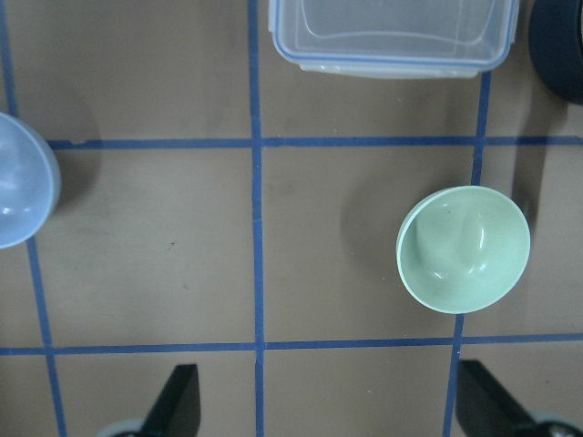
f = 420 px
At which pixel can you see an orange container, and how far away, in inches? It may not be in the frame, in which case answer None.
None
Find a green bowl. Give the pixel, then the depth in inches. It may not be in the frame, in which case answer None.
(463, 248), 18.6 inches
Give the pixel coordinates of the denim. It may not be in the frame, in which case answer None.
None
